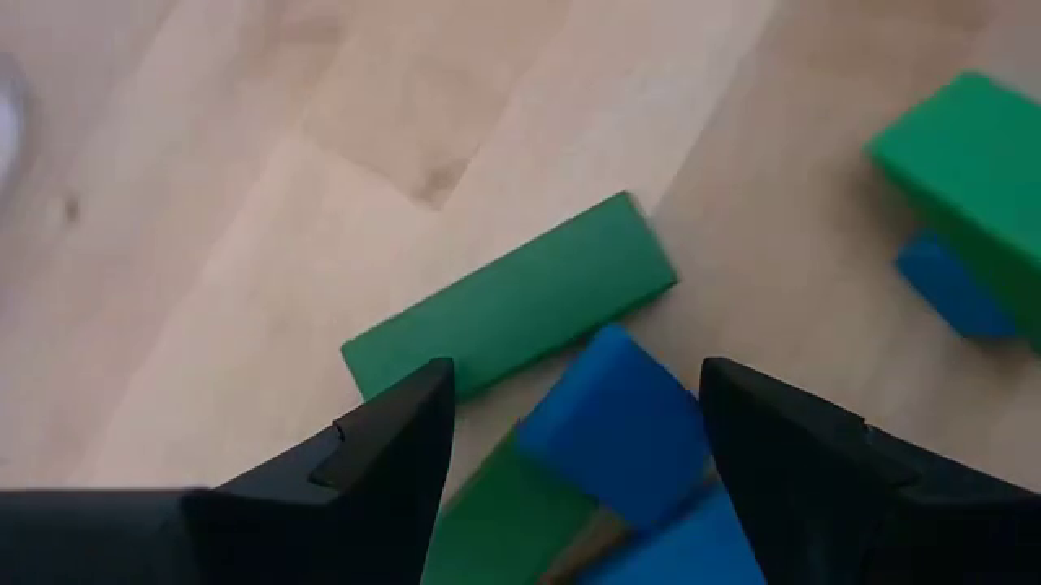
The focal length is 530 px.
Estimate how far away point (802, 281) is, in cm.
12.9
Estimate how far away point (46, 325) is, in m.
0.137
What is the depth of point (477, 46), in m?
0.138
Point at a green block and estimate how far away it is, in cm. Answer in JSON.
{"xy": [591, 268], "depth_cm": 11.7}
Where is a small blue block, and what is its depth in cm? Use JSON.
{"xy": [931, 267], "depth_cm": 11.9}
